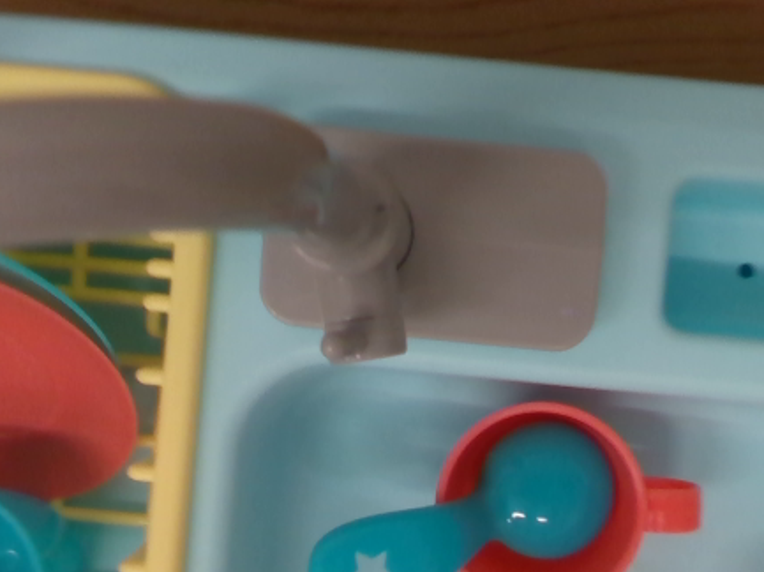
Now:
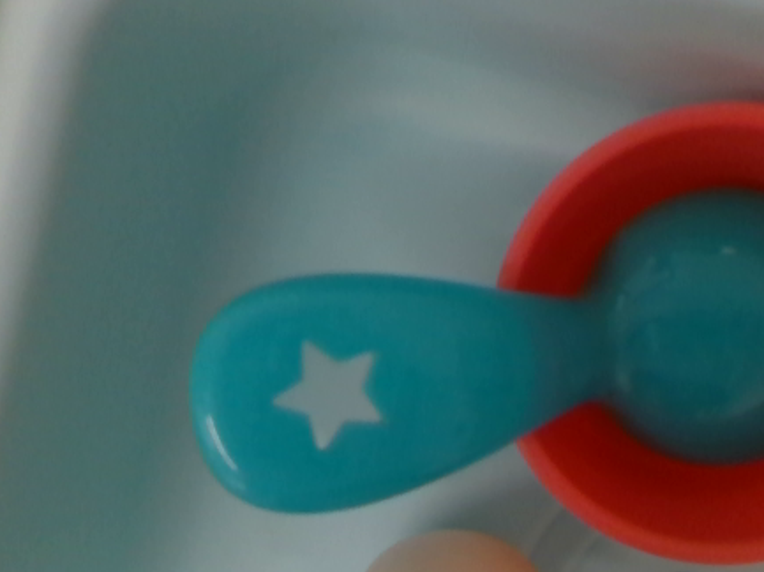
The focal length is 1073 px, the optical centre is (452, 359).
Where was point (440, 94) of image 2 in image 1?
[389, 384]
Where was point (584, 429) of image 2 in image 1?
[489, 555]
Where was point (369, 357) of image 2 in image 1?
[385, 552]
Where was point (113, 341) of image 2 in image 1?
[253, 552]
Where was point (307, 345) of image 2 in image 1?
[358, 553]
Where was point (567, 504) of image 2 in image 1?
out of view
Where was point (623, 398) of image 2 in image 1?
[506, 535]
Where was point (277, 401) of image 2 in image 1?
out of view
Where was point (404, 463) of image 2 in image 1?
out of view
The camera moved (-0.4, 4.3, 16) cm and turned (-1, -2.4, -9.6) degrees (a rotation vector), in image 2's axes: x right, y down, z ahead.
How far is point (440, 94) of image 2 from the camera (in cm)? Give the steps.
Same point in image 1: (389, 384)
Lens distortion: small
With the camera's turn undone = (389, 384) rotated by (1, 2.4, 9.6) degrees = (432, 358)
Shift in y = 358 - 94 = 264 px
Pixels from centre = 358 - 359 = -1 px
Depth = (focal length × move down - pixels from centre × move ahead) / shift = (1073 × 4.3 - (-1) × 16) / 264 = (4613.9 - (-16)) / 264 = 4629.9 / 264 = 17.5 cm
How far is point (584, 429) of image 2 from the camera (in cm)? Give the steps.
Same point in image 1: (489, 555)
Lens distortion: small
With the camera's turn undone = (489, 555) rotated by (1, 2.4, 9.6) degrees = (502, 543)
Shift in y = 543 - 429 = 114 px
Pixels from centre = 543 - 359 = 184 px
Depth = (focal length × move down - pixels from centre × move ahead) / shift = (1073 × 4.3 - 184 × 16) / 114 = (4613.9 - 2944) / 114 = 1669.9 / 114 = 14.6 cm
